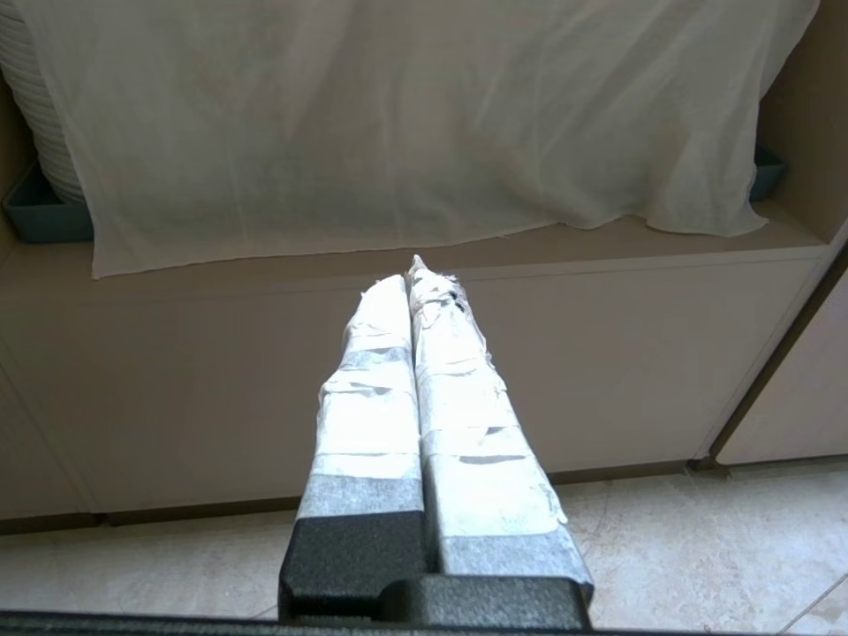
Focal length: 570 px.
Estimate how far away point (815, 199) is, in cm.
54.6
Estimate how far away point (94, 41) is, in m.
0.445
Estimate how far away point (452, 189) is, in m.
0.539
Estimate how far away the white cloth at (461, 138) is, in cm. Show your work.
True span ≈ 62.2 cm
Edges: (65, 138), (754, 138)
Span in pixels = 754 - 65 = 689 px
Depth = focal length * true span / span in pixels = 570 * 62.2 / 689 = 51.5 cm
